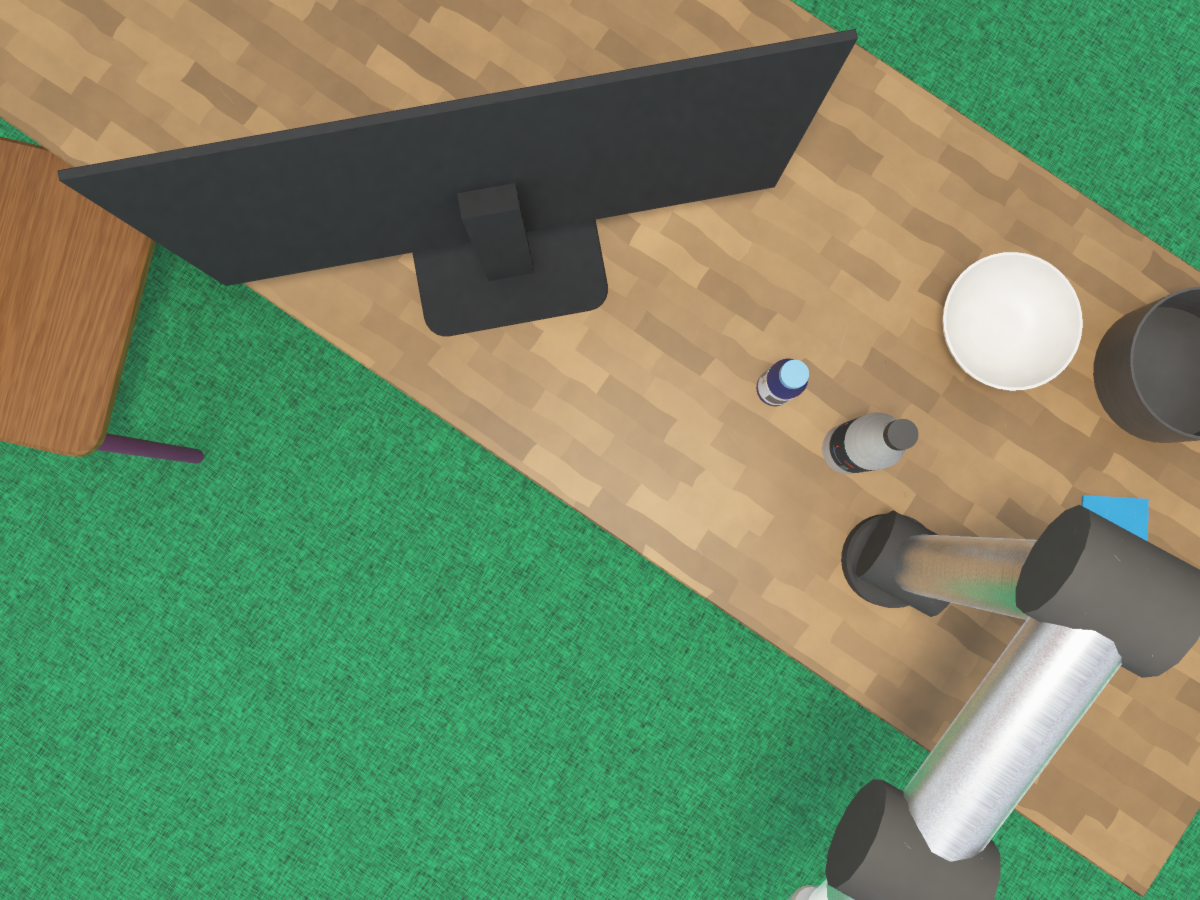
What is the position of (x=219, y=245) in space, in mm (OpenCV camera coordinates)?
(-365, -196, 1055)

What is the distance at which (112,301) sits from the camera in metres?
1.62

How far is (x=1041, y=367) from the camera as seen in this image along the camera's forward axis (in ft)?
4.18

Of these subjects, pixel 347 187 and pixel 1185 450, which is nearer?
pixel 347 187

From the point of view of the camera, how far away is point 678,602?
6.751 feet

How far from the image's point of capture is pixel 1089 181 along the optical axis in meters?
2.11

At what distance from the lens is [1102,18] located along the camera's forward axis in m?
2.13

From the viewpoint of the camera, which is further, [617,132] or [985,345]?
[985,345]

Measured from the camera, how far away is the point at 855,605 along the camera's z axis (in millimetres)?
1285

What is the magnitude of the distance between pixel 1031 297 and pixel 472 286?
658 millimetres

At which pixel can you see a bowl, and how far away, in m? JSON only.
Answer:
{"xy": [1012, 321], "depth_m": 1.303}

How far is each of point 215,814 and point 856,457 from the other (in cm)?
146.9

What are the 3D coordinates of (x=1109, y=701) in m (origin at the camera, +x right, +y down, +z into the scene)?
(0.593, 0.293, 1.280)

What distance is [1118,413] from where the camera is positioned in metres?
1.27

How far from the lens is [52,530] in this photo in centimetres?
205.6

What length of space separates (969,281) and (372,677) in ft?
4.27

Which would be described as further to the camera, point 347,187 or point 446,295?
point 446,295

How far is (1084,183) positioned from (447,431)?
4.296ft
